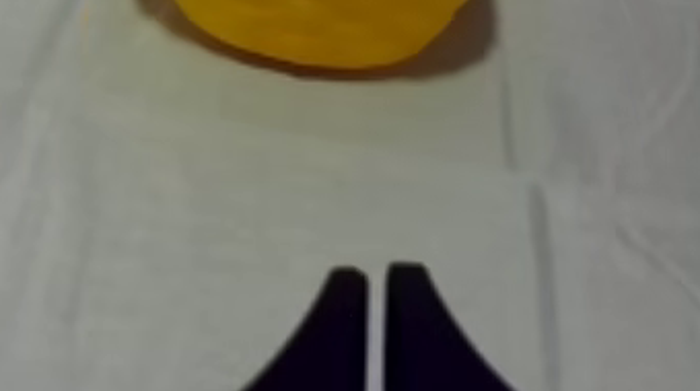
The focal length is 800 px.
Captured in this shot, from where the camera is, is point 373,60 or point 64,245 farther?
point 373,60

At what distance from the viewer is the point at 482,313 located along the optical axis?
0.306 m

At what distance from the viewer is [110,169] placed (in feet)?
1.031

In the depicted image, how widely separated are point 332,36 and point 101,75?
10.5cm

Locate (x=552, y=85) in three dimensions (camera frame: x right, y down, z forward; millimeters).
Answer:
(102, -55, 394)

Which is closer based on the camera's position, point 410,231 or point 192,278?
point 192,278

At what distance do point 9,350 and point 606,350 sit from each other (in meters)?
0.226

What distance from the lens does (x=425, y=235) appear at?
0.323m

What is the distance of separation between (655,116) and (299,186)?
7.69 inches

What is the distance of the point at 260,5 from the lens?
330 mm

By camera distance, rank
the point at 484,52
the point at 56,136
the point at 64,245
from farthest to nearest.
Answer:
the point at 484,52 > the point at 56,136 > the point at 64,245

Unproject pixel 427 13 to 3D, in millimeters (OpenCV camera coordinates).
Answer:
(33, -79, 339)

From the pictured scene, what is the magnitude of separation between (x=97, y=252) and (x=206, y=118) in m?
0.080

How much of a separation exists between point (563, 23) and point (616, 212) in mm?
130

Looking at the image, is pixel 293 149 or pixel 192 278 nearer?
pixel 192 278

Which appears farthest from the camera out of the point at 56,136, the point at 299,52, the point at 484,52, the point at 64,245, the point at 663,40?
the point at 663,40

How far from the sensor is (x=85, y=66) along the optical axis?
344 millimetres

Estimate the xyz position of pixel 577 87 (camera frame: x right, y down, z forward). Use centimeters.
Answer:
(11.6, -5.5, 39.6)

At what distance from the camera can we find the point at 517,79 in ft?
1.282

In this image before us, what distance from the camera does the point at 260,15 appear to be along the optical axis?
335 mm

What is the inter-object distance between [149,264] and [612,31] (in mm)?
289

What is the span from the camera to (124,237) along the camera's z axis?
29.7cm

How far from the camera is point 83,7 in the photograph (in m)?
0.367
